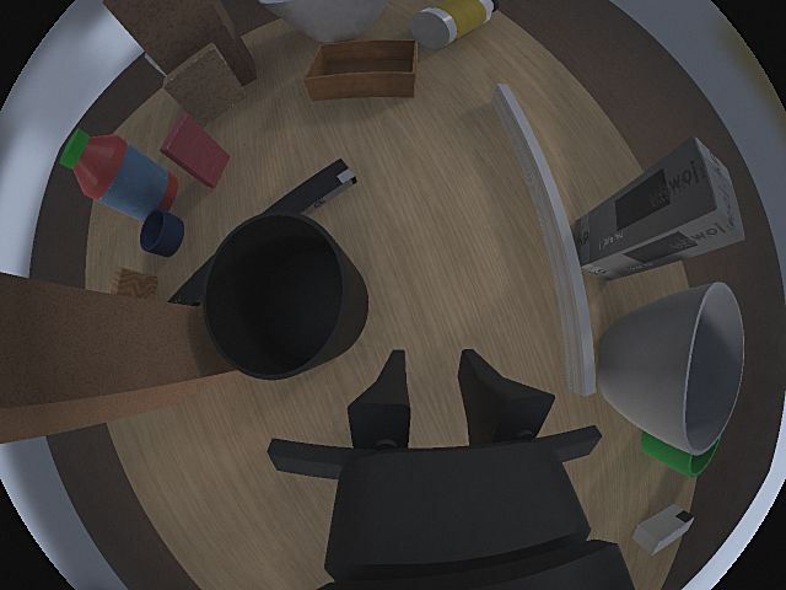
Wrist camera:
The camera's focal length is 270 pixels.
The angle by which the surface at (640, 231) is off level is 90°.
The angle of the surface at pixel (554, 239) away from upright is 1°.
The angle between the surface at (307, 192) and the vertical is 90°.
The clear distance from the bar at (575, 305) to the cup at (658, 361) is 14 millimetres.
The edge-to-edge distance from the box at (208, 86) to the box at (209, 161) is 70 millimetres.
